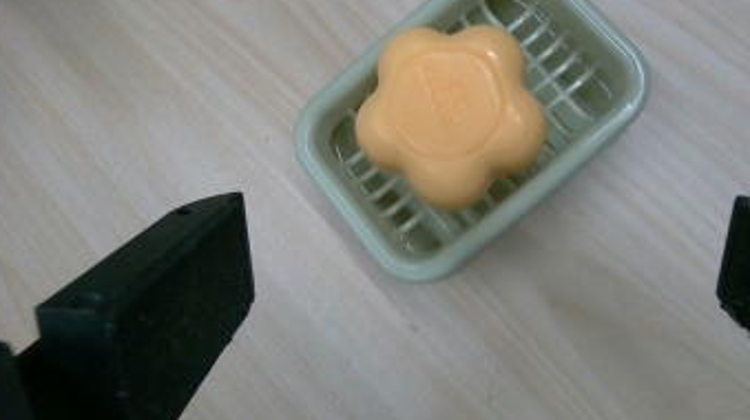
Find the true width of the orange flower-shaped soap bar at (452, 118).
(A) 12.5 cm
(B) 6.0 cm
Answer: B
